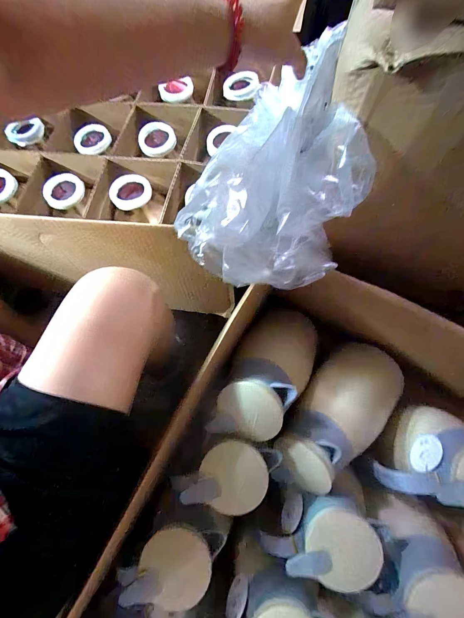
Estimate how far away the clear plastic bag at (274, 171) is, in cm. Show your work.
Opposite edges: (345, 21), (190, 255)
Real size ≈ 30.5 cm
Size in pixels = √((345 − 190)² + (255 − 21)²) = 281 px
Focal length ≈ 280 px
Depth = focal length × real size ÷ size in pixels = 280 × 30.5 ÷ 281 = 30.4 cm
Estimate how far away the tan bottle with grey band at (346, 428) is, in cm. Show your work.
Opposite edges: (378, 348), (297, 488)
Real size ≈ 24.8 cm
Size in pixels = √((378 − 297)² + (488 − 348)²) = 162 px
Depth = focal length × real size ÷ size in pixels = 280 × 24.8 ÷ 162 = 42.9 cm
